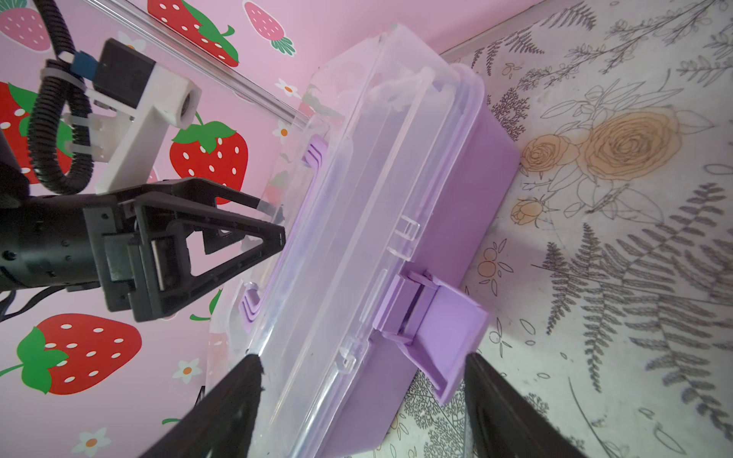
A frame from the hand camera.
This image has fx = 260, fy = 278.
Prompt: What's the z-distance of the point at (372,241) from the camera, in cm? Answer in JSON.
Response: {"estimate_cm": 14.4}

Prompt: 9.3 cm: is the point at (131,103) farther than that from the camera? Answer in JSON.
Response: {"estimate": true}

Prompt: Checking: how far is the point at (469,95) from my camera right now, in cm? Answer in JSON.
Response: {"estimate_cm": 13.5}

Prompt: How far into the scene is the point at (416,193), counting from the camera, in cm? Answer in JSON.
Response: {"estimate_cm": 14.1}

Prompt: Are the camera and the point at (234,229) more than 8.6 cm apart? Answer in JSON.
Response: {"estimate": true}

Prompt: Estimate depth: the point at (338,251). (Unit: cm) Answer in JSON.
Response: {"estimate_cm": 14.8}

